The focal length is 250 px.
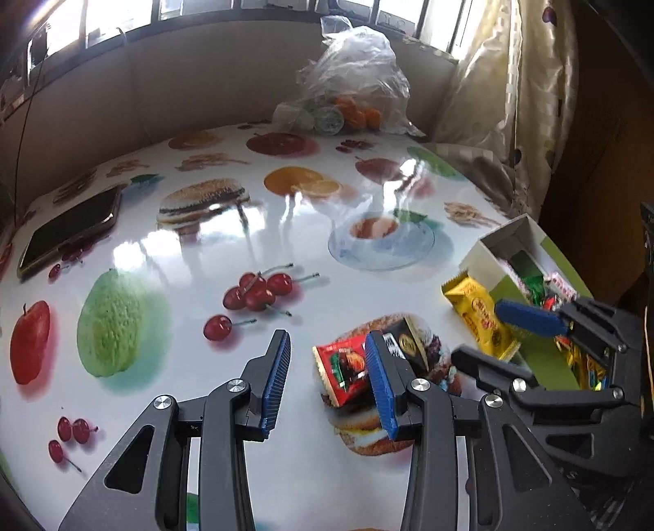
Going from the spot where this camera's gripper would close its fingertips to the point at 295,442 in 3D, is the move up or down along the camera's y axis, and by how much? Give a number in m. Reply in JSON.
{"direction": "down", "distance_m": 0.053}

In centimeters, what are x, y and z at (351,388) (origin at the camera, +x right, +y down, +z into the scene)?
(1.4, 5.9, 12.2)

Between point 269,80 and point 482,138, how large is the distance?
56.0 centimetres

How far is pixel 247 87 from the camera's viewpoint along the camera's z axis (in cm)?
32.7

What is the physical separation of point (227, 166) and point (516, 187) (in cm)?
65.7

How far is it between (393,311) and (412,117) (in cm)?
58.8

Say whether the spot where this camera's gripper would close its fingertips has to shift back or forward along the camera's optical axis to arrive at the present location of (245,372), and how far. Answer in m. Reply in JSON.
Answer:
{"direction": "back", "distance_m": 0.043}

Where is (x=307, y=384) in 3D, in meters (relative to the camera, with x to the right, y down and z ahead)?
(-0.010, 0.061, 0.130)

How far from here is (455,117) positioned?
1.678ft

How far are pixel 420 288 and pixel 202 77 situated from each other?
438 mm

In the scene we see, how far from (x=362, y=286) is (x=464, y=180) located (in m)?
0.285

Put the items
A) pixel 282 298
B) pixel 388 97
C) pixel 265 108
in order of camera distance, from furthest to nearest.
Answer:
pixel 265 108 → pixel 388 97 → pixel 282 298

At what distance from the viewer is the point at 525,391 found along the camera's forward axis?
0.249 ft

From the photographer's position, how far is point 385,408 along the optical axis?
0.249 feet

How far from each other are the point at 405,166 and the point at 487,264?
20.3 centimetres

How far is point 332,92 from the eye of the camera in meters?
0.298

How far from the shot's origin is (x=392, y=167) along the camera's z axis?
0.995ft

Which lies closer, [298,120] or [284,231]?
[284,231]

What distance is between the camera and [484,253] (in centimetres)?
16.9

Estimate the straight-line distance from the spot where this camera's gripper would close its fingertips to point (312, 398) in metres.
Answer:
0.034

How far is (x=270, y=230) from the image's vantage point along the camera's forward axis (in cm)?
20.0

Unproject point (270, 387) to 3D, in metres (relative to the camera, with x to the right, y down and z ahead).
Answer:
(-0.019, 0.039, 0.079)

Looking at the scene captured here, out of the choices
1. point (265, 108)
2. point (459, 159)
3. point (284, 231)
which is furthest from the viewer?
point (459, 159)

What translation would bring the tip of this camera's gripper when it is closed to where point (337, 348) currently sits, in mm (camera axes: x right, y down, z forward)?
(7, 8, 9)

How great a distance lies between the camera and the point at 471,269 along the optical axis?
0.185 meters

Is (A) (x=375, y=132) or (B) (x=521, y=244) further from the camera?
(A) (x=375, y=132)
